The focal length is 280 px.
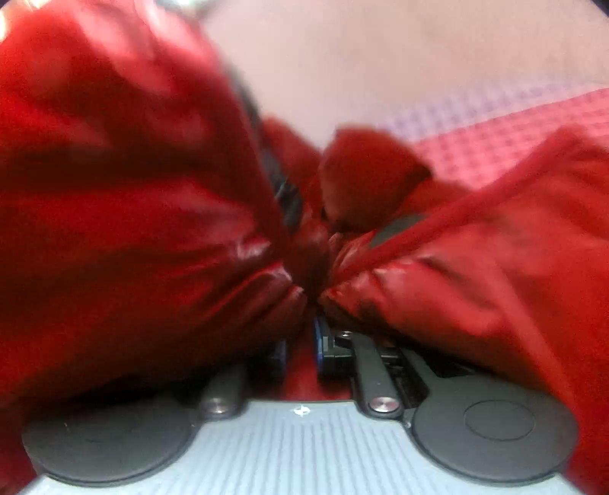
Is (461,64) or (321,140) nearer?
(461,64)

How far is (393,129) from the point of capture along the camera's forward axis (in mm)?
392

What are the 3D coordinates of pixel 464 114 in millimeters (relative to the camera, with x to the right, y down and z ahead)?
(229, -196, 315)

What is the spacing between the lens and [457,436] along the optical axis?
0.046 m

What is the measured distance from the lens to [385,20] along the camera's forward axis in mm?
267

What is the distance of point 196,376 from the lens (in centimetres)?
7.3

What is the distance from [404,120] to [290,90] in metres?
0.183

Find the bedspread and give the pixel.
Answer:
(495, 140)

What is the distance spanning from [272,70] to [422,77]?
0.227 meters

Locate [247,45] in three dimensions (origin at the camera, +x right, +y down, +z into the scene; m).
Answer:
(-0.084, -0.328, 0.355)

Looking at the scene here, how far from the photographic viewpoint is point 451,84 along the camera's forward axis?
300mm

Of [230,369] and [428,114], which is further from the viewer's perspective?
[428,114]

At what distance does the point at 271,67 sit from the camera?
37.5cm

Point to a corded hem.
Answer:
(456,214)

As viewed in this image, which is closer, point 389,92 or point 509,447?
point 509,447

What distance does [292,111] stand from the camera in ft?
1.404

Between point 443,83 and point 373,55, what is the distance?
103 mm

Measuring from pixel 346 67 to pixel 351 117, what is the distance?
0.270 feet

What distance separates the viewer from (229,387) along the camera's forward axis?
0.208 feet
